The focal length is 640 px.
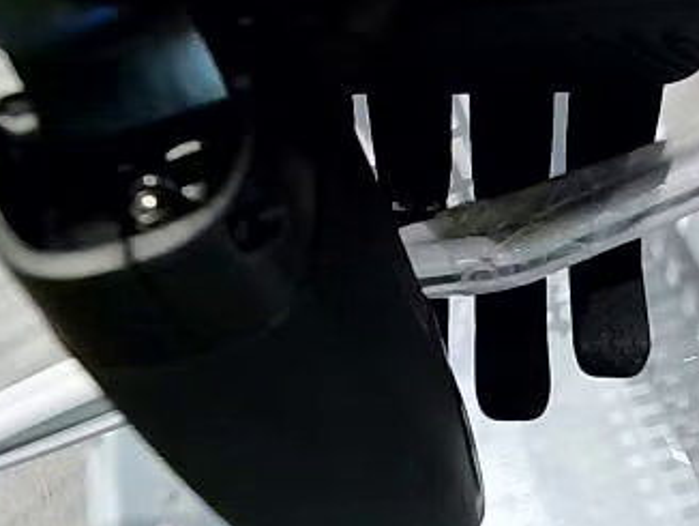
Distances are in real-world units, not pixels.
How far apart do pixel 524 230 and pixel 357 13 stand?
5.9 cm

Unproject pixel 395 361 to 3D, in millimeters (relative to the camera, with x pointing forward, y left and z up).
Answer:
(68, -5, -10)

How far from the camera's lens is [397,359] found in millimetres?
69

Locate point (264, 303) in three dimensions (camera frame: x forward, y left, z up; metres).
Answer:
(0.058, 0.007, -0.004)

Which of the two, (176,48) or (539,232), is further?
(539,232)

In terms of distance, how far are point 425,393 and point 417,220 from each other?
0.048 m

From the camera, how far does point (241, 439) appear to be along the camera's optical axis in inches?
2.63

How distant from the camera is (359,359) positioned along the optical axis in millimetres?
65

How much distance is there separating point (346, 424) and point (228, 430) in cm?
1.2

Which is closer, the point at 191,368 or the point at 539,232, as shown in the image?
the point at 191,368

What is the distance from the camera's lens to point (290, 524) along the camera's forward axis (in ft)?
0.251

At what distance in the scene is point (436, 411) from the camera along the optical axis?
0.243 ft

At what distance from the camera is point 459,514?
0.274 feet

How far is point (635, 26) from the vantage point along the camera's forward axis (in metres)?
0.056

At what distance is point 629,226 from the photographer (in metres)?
0.104

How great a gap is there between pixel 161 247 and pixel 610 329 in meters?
0.101

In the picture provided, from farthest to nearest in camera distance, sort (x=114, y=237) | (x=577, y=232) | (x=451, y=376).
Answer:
(x=577, y=232)
(x=451, y=376)
(x=114, y=237)

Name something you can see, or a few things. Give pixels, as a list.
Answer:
- handle (631,198)
